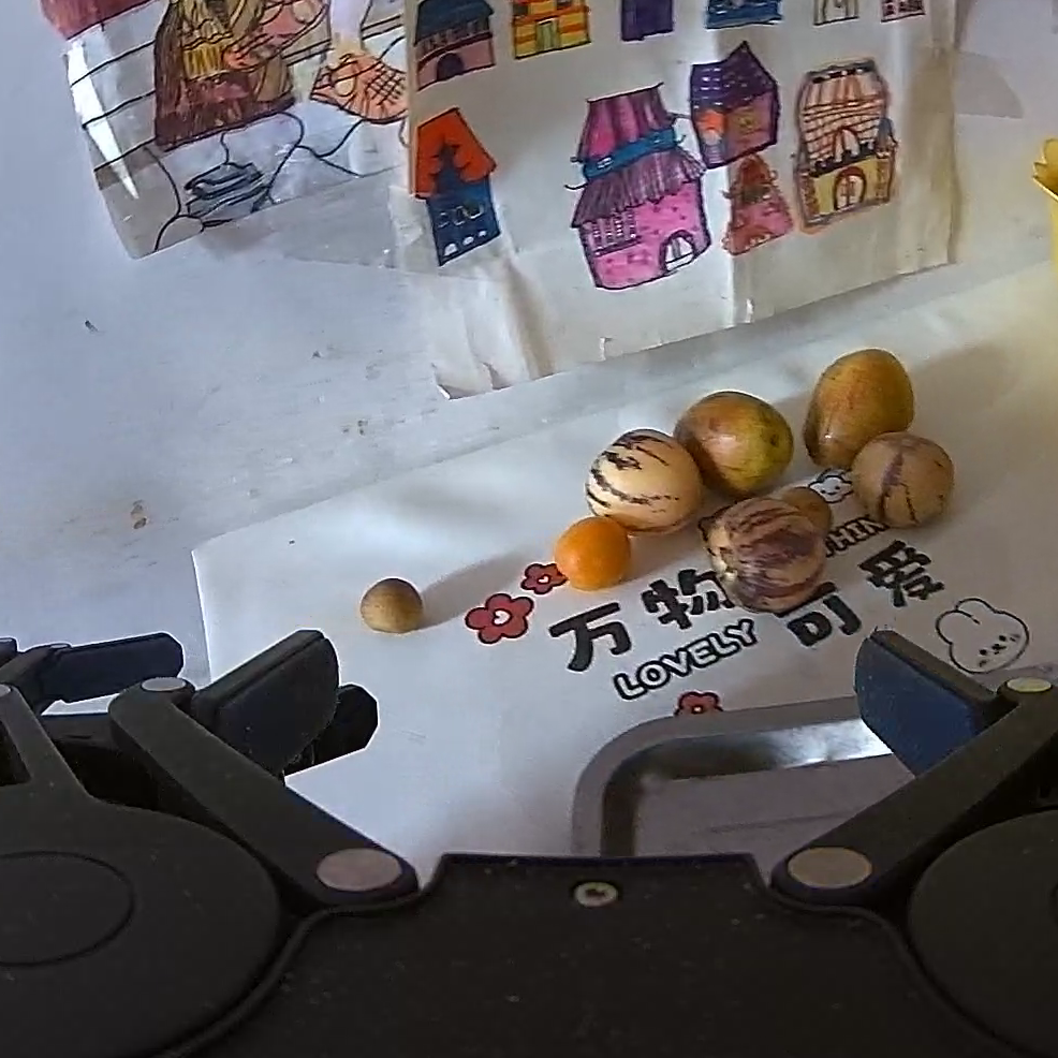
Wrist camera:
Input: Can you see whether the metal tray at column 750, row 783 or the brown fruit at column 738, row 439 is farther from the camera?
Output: brown fruit
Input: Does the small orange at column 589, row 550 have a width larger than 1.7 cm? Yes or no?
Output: Yes.
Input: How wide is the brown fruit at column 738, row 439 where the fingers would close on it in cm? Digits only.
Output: 4.8
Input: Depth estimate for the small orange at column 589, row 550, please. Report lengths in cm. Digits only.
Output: 36.3
